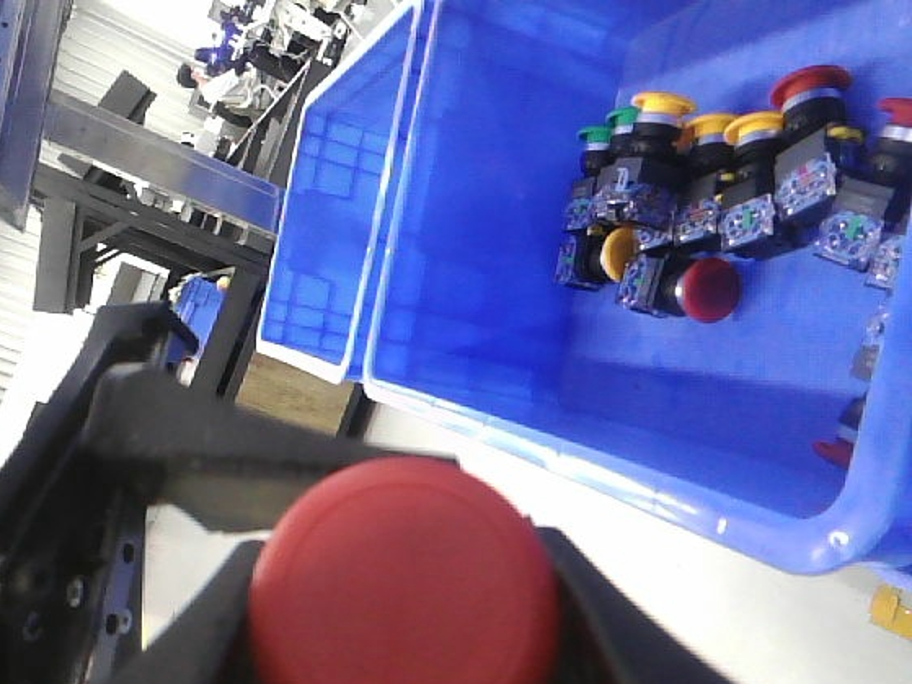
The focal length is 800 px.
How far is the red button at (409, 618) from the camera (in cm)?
9.1
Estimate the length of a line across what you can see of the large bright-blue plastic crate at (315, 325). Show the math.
Real span ≈ 31.8 cm
Edge pixels: (306, 367), (373, 36)
Span in pixels = √((373 - 306)² + (367 - 36)²) = 338 px
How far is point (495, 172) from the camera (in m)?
0.60
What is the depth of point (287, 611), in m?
0.09
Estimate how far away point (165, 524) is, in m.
0.16
